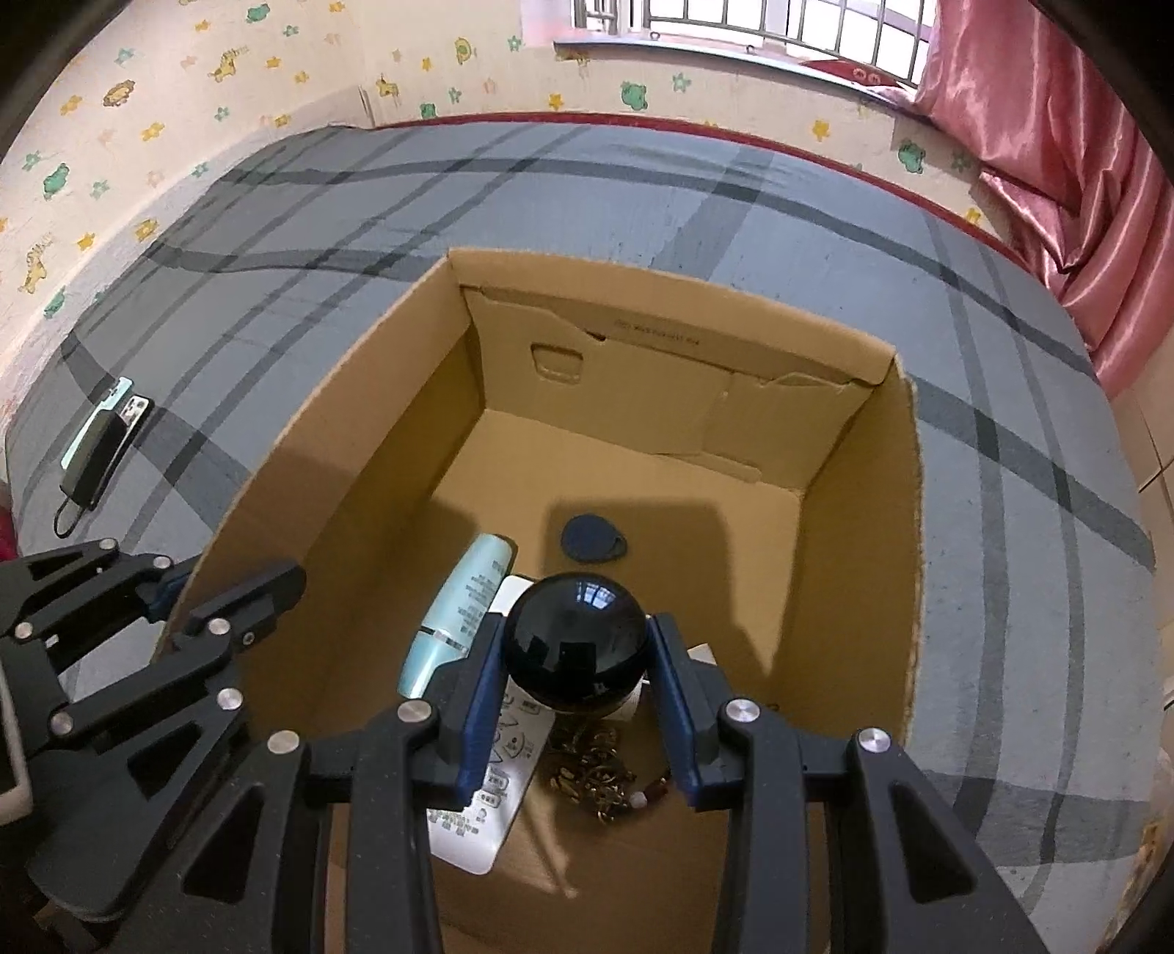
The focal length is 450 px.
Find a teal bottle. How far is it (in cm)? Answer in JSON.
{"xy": [459, 610], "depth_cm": 19.3}
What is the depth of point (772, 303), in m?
0.160
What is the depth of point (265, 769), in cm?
5.4
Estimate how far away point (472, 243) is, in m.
0.413
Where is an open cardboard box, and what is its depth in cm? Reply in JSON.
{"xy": [892, 514], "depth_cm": 13.0}
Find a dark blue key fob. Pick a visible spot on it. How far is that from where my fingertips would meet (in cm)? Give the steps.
Where the fingertips would meet: at (583, 634), depth ≈ 12.9 cm
Dark blue key fob: at (593, 540), depth ≈ 23.1 cm
Ahead = object depth − fingertip depth = 23.1 − 12.9 = 10.2 cm
Right of the fingertips ≈ 0.6 cm
Down from the fingertips ≈ -2.1 cm
Straight-line distance = √(ahead² + right² + down²) = √(10.2² + 0.6² + (-2.1)²) = 10.4 cm
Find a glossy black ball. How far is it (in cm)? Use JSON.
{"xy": [577, 643], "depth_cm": 10.3}
